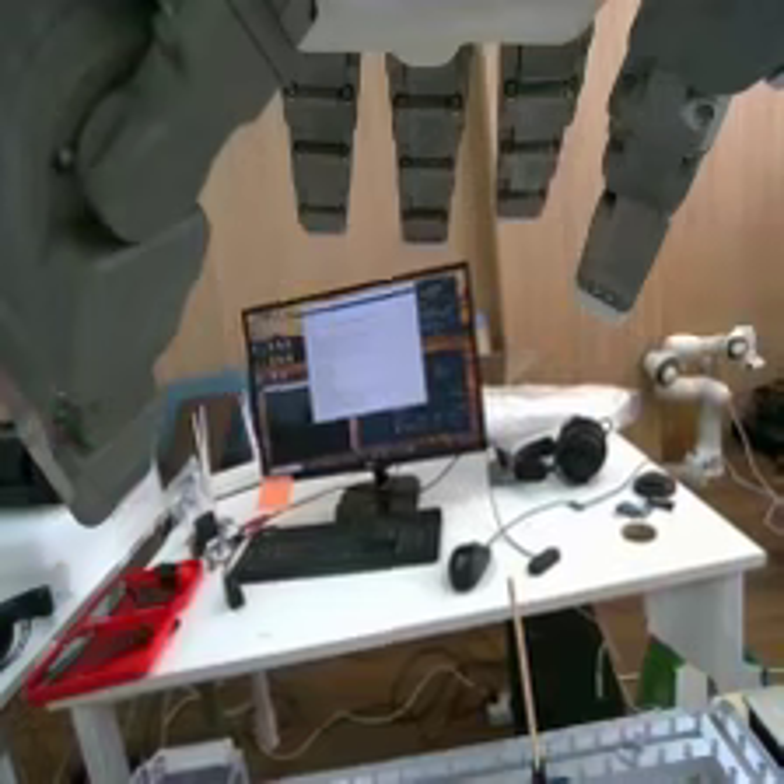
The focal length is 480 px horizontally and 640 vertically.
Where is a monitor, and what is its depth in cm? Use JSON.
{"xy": [365, 372], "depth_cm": 110.2}
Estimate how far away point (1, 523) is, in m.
1.062
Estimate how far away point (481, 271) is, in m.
2.610
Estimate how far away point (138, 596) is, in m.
0.958
